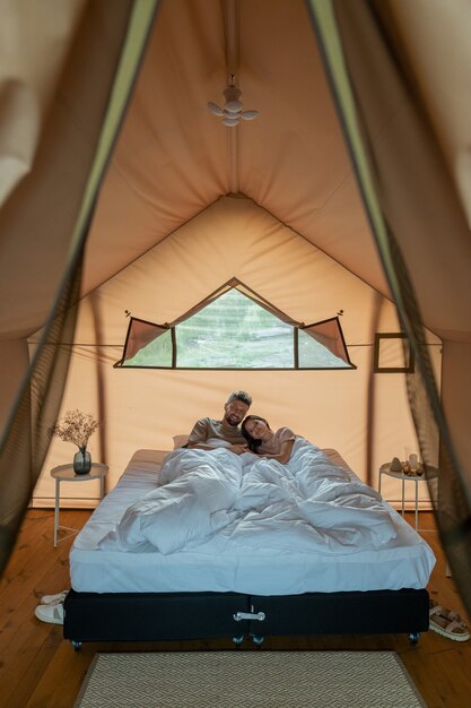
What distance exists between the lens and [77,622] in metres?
2.51

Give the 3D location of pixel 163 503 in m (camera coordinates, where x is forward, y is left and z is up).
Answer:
(2.66, 0.32, -0.67)

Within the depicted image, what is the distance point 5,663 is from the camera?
2525 mm

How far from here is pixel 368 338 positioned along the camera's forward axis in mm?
4574

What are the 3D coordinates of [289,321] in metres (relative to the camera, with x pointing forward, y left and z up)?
(4.58, -0.41, 0.25)

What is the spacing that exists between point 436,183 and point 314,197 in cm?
262

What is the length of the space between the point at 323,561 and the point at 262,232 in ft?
8.97

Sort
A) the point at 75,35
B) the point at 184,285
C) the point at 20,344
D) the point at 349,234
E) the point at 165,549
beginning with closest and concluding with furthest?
the point at 75,35, the point at 20,344, the point at 165,549, the point at 349,234, the point at 184,285

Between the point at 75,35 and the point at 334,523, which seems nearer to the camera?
the point at 75,35

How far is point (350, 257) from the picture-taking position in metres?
4.05

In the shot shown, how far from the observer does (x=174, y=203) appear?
3.72 m

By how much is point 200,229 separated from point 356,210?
1.86 m

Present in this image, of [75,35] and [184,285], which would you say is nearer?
[75,35]

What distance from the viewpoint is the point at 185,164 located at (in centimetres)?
304

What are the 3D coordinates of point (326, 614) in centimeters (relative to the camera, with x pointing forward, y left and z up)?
(254, -39, -110)

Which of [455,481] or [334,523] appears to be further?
[334,523]

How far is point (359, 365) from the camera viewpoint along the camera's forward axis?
4605 millimetres

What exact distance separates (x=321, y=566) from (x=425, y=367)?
1949 mm

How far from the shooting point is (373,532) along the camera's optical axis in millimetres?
2578

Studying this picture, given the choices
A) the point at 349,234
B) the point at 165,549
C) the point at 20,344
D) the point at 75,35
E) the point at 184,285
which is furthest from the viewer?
the point at 184,285

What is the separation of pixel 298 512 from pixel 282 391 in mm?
1940

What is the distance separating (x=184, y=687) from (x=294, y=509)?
86cm

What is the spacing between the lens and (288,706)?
227cm
